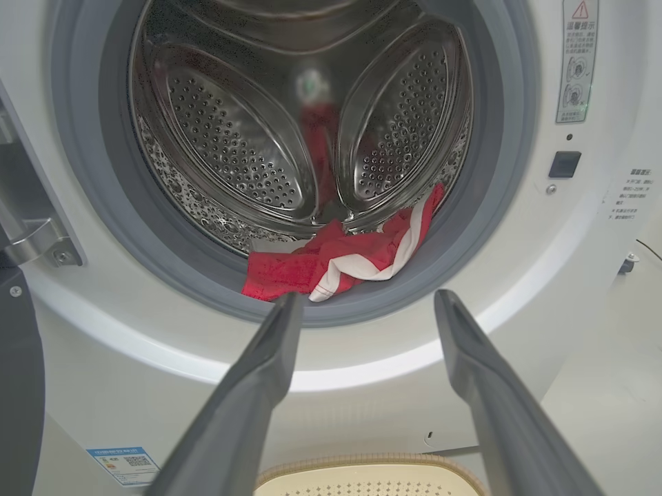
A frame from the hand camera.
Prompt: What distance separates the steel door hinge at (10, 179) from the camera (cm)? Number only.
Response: 23.0

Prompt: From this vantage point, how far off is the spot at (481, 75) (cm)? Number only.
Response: 22.4

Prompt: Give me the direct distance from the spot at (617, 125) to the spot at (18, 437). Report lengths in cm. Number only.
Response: 46.0

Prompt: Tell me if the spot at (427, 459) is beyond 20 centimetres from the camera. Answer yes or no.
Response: yes

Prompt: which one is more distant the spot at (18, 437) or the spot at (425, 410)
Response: spot at (425, 410)

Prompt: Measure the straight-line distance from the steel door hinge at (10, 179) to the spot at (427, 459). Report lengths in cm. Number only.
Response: 43.9

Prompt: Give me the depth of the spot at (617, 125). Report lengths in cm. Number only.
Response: 21.7

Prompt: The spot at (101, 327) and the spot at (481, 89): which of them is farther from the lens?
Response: spot at (101, 327)

